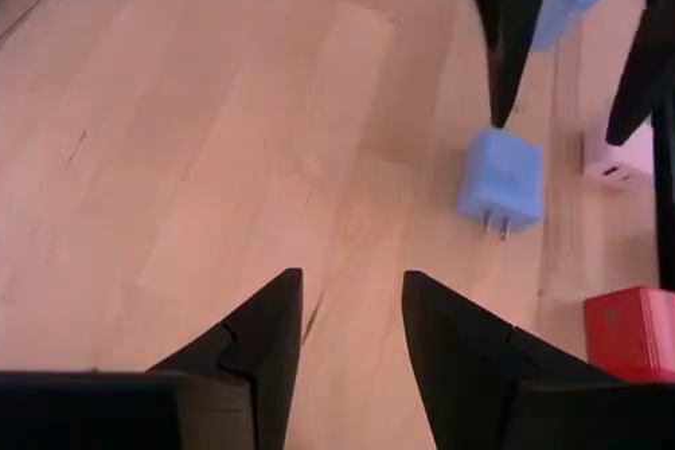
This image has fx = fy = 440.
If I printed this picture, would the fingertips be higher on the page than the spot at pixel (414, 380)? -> Yes.
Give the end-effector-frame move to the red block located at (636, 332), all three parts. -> Head 171 mm to the right, 89 mm down and 107 mm forward.
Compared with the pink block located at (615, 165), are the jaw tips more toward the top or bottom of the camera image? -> The jaw tips are nearer the bottom of the camera image than the pink block located at (615, 165).
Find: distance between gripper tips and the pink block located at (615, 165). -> Roughly 292 mm.
